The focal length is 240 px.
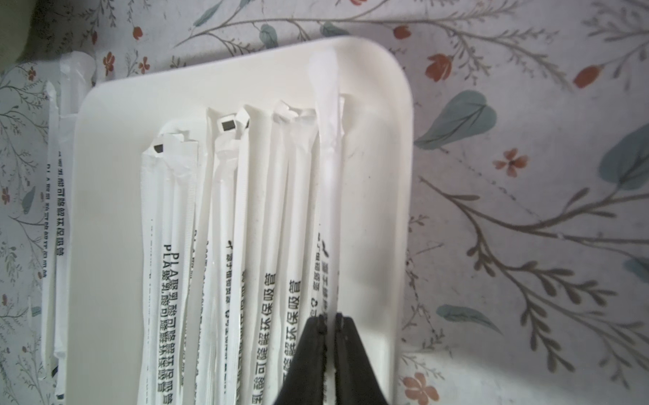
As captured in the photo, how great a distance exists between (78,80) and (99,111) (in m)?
0.100

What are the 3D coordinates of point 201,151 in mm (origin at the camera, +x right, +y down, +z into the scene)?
(-76, -30, 151)

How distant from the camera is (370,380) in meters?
0.066

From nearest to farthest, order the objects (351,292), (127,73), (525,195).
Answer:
(525,195) → (351,292) → (127,73)

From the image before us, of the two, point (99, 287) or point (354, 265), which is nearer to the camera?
point (354, 265)

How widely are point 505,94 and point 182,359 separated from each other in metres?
0.221

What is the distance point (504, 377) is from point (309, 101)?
14.3 cm

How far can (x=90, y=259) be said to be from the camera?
0.148 m

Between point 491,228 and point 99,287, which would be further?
point 99,287

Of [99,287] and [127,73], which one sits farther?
[127,73]

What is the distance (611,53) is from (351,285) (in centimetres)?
13.4

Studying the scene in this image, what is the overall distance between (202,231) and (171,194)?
1.34 inches

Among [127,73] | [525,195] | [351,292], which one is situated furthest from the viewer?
[127,73]

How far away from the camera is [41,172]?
9.47 inches

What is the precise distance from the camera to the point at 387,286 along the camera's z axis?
11.7cm

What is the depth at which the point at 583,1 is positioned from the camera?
0.088m

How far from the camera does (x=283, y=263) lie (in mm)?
135

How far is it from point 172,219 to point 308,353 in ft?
0.417

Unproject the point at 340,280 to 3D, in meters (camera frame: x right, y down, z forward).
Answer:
(0.008, 0.037, 0.124)

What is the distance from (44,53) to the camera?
9.32 inches

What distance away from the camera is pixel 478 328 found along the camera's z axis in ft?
0.341

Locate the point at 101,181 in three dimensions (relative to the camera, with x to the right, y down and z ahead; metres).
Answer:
(-0.135, -0.012, 0.148)

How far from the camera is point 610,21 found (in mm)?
85
